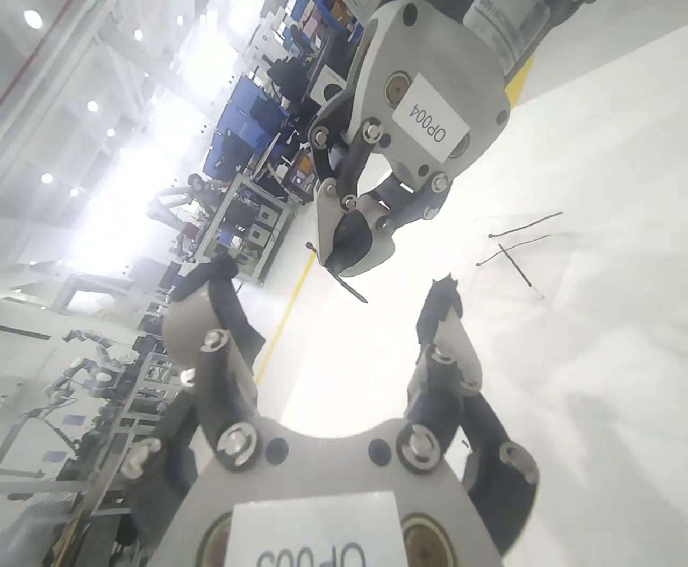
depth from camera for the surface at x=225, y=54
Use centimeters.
453
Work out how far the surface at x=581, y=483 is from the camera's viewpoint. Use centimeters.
20
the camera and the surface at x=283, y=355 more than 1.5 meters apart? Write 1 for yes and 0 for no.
1
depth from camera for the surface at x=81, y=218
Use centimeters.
466
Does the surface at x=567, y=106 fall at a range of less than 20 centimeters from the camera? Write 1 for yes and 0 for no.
0
